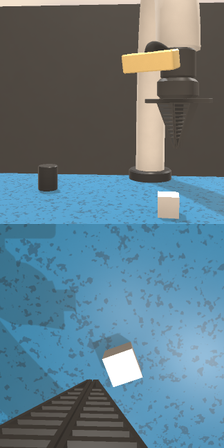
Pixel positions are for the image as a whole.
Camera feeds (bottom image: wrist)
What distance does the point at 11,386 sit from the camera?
21.8 centimetres

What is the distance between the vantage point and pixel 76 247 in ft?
0.610

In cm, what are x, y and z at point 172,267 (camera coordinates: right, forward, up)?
(5.9, 18.4, 6.8)

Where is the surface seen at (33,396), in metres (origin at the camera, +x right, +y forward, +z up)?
(-0.090, 0.219, -0.069)

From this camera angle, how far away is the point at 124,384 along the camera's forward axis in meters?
0.210

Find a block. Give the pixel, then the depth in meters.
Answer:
(122,364), 0.175 meters

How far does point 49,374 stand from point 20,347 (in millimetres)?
43

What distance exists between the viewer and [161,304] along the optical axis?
0.627ft

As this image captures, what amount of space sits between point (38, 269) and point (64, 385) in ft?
0.415

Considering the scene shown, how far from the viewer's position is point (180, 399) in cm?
21.0

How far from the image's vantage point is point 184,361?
0.201 m

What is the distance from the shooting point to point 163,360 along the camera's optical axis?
0.202m

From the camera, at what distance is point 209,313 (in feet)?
0.624
